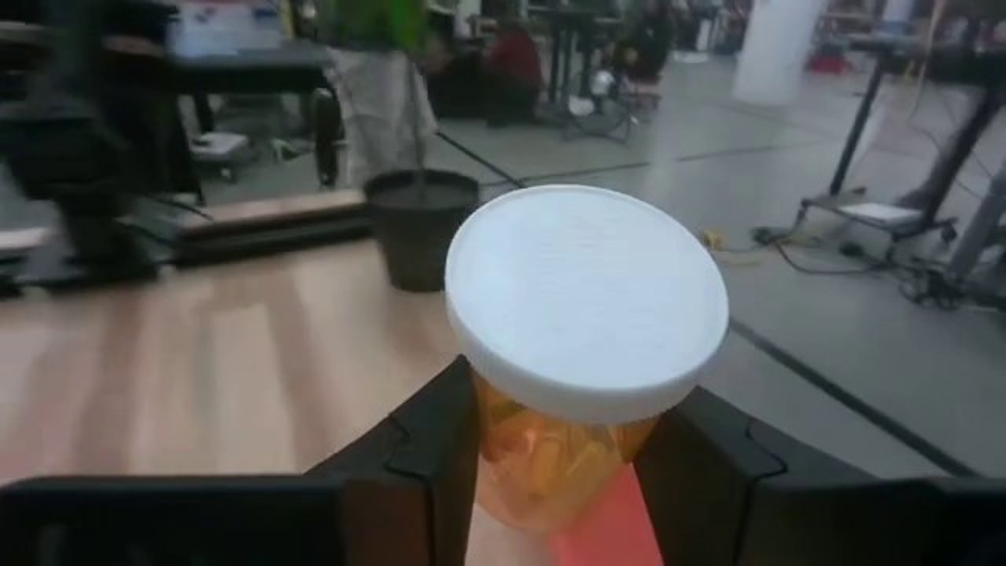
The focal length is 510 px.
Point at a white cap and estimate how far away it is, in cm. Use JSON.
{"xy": [588, 308], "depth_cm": 7.7}
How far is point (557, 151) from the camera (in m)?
3.859
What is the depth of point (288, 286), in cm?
52.0
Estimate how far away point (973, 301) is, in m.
2.254
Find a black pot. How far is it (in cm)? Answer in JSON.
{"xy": [417, 214], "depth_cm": 45.8}
